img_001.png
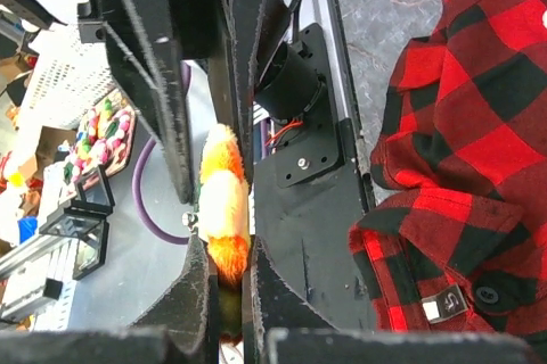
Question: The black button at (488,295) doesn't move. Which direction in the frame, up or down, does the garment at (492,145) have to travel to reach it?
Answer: Down

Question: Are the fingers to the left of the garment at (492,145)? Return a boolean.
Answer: True

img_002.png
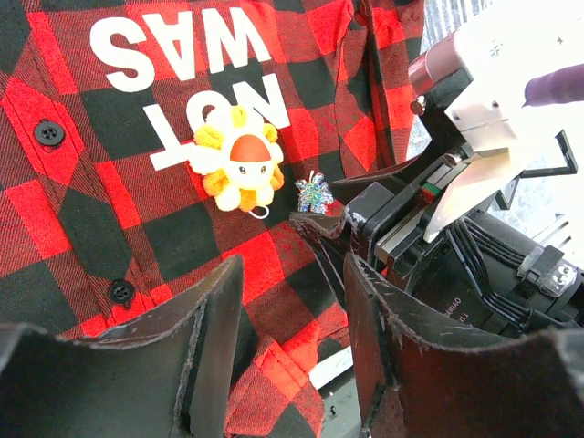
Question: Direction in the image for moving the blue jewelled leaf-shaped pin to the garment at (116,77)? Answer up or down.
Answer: Up

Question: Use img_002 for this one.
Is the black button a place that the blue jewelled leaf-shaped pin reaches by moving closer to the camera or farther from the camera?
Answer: Closer

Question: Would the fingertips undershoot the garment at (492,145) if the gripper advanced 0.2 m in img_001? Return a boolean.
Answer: False

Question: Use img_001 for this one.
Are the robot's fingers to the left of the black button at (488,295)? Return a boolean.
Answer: True

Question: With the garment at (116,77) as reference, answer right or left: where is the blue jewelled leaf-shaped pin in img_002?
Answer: Right

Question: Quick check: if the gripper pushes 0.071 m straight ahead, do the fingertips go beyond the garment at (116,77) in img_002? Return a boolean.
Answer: False

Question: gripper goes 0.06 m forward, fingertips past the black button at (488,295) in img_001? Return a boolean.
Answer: True

